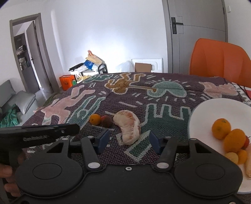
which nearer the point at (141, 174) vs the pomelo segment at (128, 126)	The point at (141, 174)
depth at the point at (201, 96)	273 millimetres
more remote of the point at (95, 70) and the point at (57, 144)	The point at (95, 70)
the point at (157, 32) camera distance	1333 millimetres
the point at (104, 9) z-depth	1331 millimetres
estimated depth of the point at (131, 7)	1217 millimetres
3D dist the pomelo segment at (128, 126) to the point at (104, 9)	1895 millimetres
